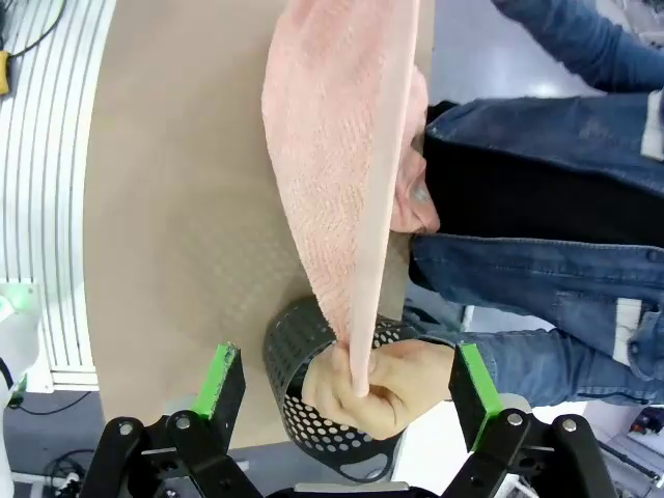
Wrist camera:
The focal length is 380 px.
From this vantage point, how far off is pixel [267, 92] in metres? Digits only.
0.514
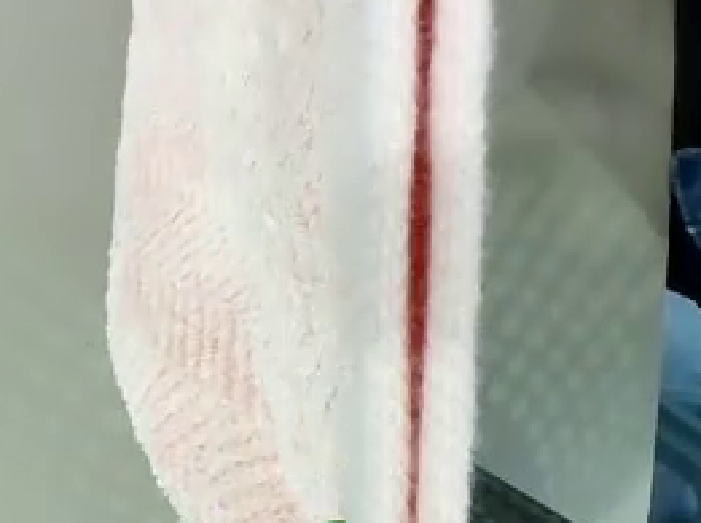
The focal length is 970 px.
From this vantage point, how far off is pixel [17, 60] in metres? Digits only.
0.491
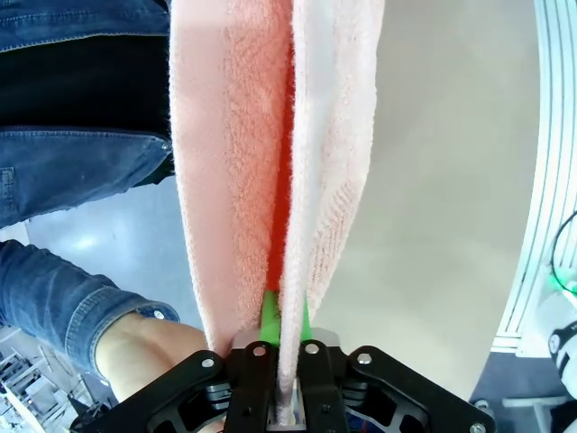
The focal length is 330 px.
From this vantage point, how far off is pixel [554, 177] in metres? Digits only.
0.496
